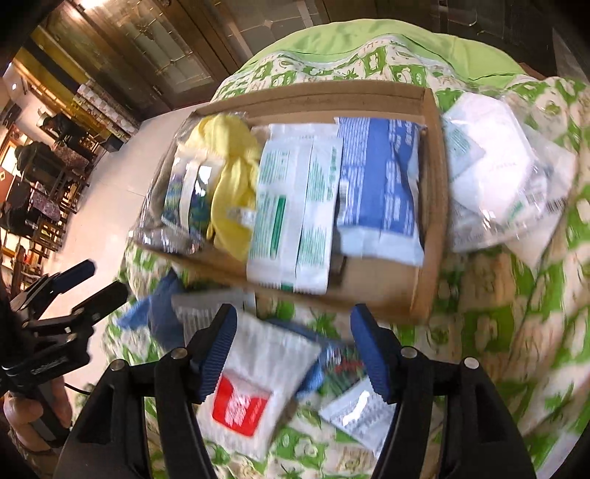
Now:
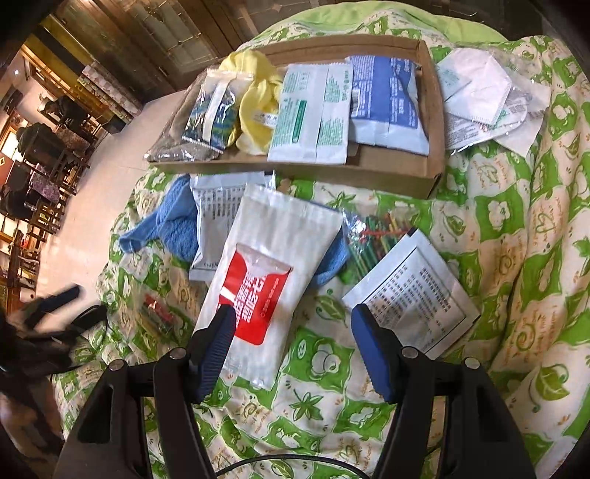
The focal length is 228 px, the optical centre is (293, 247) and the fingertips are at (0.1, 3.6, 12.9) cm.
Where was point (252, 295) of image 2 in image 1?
[240, 408]
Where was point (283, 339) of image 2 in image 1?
[269, 436]
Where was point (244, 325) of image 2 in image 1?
[237, 426]
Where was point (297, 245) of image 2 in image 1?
[276, 374]
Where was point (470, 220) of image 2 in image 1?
[455, 334]
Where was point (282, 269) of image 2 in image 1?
[264, 392]
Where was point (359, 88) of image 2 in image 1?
[348, 179]
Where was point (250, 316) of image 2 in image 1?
[241, 421]
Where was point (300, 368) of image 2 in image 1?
[285, 452]
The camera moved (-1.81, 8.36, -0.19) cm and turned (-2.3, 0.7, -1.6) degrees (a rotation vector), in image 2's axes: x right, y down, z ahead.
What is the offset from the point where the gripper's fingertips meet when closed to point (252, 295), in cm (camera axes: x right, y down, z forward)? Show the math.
Same point in image 1: (240, 408)
Lens distortion: too large to triangulate
Estimated depth ≈ 14.4 cm
Right of the camera = (x − centre x) × depth / focal length = (252 − 293) × 14.4 / 228 = -2.6 cm
Down from the camera = (y − centre y) × depth / focal length = (295 − 247) × 14.4 / 228 = 3.0 cm
Offset = (right, down, depth) − fingertips = (-2.6, 3.0, 14.4) − (0.1, 3.6, 12.9) = (-2.7, -0.6, 1.5) cm
Between the fingers? no
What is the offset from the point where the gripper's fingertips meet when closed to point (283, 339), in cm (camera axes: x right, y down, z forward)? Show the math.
Same point in image 1: (269, 436)
Lens distortion: too large to triangulate
Estimated depth ≈ 14.1 cm
Right of the camera ≈ -0.7 cm
Down from the camera ≈ 6.1 cm
Offset = (right, down, depth) − fingertips = (-0.7, 6.1, 14.1) − (0.1, 3.6, 12.9) = (-0.8, 2.5, 1.2) cm
Between the fingers? no
